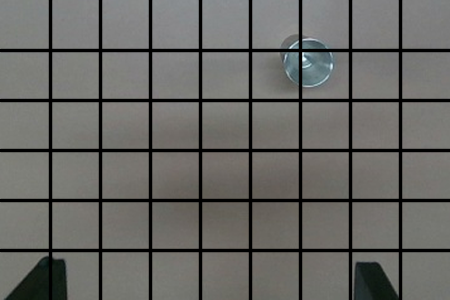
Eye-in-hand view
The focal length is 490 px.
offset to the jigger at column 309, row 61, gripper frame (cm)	right: 8.0, up: 5.6, forward: 36.9
